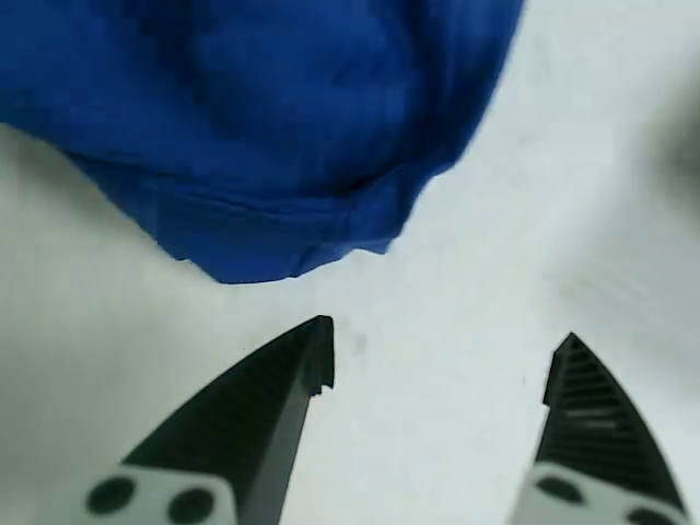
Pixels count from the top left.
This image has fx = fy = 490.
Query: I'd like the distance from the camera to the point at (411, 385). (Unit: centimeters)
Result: 19.3
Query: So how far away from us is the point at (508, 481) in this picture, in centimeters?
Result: 19.9
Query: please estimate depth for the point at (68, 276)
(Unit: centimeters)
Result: 18.3
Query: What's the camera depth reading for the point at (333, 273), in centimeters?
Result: 18.7
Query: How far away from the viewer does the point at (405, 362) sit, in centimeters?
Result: 19.2
